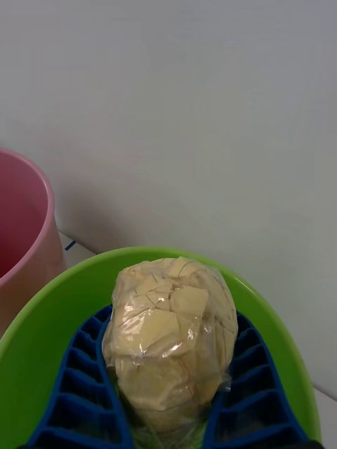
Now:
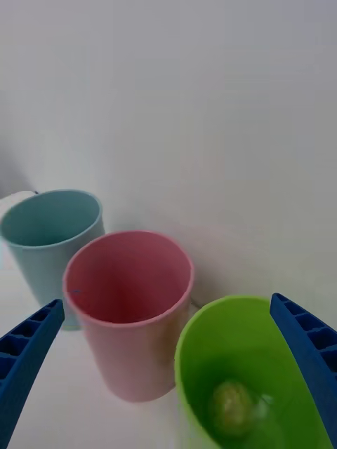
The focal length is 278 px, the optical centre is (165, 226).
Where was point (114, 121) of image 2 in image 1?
out of view
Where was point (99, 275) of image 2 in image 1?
out of view
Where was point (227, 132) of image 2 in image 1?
out of view
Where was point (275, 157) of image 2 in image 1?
out of view
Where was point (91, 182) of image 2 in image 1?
out of view
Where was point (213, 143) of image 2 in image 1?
out of view
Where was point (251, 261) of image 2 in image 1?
[164, 188]
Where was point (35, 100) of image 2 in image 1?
out of view
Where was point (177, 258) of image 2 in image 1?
[37, 186]
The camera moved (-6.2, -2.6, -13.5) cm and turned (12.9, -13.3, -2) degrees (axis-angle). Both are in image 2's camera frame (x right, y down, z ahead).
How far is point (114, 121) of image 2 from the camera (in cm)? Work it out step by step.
Match in image 1: out of view, so can't triangulate
Estimated depth ~ 46.0 cm
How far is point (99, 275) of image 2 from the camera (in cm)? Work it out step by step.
Match in image 1: out of view, so can't triangulate
Estimated depth ~ 41.4 cm
